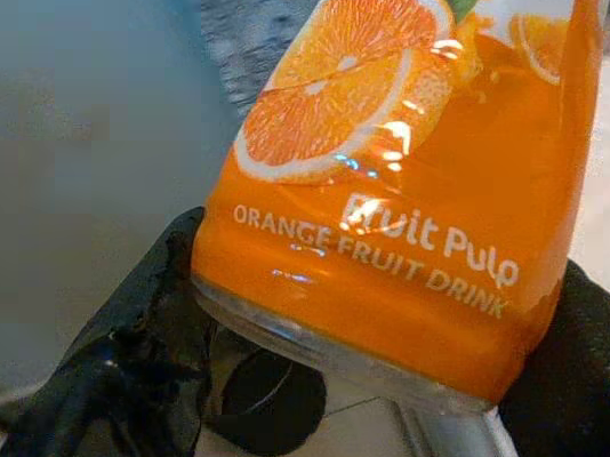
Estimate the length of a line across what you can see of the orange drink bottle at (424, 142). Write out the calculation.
Physical size ≈ 4.9 cm
Endpoints: (254, 106), (582, 176)
Apparent size = sqrt((582 - 254)^2 + (176 - 106)^2) = 335 px
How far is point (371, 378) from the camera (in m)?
0.066
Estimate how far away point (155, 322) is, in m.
0.065
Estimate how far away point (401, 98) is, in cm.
6.2
